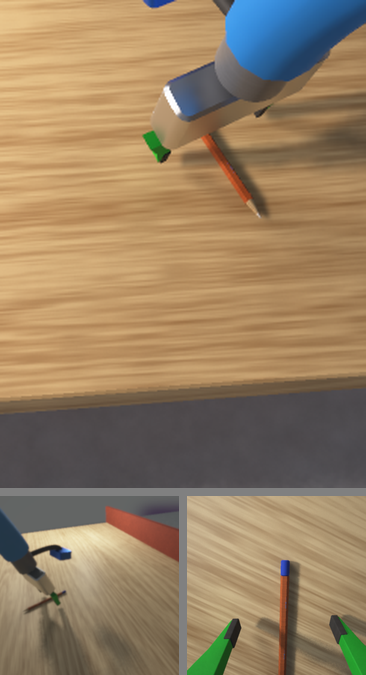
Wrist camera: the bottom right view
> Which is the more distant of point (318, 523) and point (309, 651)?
Point (309, 651)
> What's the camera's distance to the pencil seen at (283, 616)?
About 119mm
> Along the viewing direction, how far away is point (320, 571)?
About 115mm
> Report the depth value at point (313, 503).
About 106mm
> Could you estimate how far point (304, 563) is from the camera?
About 115mm
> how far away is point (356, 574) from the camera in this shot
About 112mm
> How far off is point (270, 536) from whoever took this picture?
About 115mm
